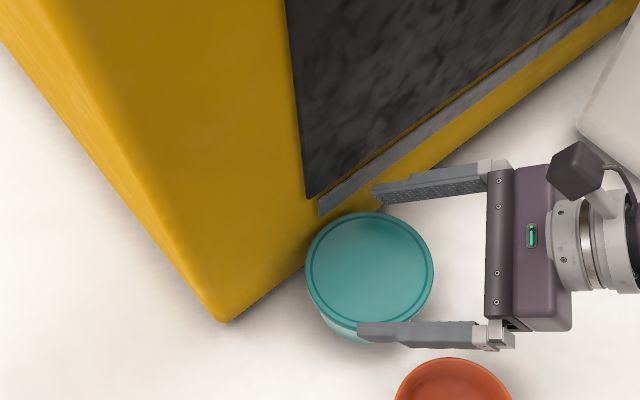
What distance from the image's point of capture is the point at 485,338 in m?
0.418

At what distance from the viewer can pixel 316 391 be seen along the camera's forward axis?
0.550 m

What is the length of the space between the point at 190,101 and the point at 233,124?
0.044m

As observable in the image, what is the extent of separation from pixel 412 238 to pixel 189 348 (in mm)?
233

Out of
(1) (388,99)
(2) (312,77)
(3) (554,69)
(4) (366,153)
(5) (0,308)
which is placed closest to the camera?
(2) (312,77)

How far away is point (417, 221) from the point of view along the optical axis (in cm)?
63.4

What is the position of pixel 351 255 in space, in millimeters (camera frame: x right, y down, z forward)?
(28, 50, 547)

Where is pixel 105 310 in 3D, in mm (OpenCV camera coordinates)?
(-210, 108, 597)

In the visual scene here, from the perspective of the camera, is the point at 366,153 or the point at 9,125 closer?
the point at 366,153

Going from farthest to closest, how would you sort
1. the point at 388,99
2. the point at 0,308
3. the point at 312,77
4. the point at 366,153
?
the point at 0,308 > the point at 366,153 > the point at 388,99 > the point at 312,77

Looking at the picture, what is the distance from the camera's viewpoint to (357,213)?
1.859 ft

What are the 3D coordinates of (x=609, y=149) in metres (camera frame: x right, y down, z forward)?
(0.309, -0.054, 0.650)

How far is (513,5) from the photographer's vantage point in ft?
1.649

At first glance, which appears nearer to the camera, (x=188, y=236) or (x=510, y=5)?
(x=188, y=236)

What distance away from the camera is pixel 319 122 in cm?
42.5

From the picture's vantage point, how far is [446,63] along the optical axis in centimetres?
49.4

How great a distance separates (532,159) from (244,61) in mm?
431

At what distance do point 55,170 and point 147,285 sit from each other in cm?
18.7

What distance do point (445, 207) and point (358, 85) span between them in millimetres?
256

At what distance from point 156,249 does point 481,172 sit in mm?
341

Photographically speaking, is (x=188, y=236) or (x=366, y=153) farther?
(x=366, y=153)

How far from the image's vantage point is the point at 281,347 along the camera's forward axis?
1.877ft

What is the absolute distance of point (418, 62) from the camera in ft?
1.512
